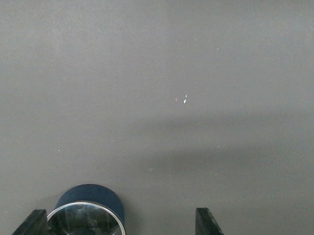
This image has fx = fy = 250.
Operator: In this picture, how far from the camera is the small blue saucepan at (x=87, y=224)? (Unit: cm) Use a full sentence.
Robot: In camera coordinates, the small blue saucepan at (x=87, y=224) has a depth of 51.1 centimeters.
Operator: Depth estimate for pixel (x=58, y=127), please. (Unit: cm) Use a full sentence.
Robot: Pixel (x=58, y=127) appears at a camera distance of 51.9 centimeters.
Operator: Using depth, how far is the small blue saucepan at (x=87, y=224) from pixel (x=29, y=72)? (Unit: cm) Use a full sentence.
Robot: The estimated distance from pixel (x=29, y=72) to the small blue saucepan at (x=87, y=224) is 33.4 centimeters.
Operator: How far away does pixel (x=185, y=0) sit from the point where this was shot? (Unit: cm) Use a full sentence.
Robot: From where the picture was taken, pixel (x=185, y=0) is about 49.2 centimeters away.
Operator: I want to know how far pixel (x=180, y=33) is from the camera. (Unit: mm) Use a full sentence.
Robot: Pixel (x=180, y=33) sits 505 millimeters from the camera.
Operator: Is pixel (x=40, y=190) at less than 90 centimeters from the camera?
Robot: yes
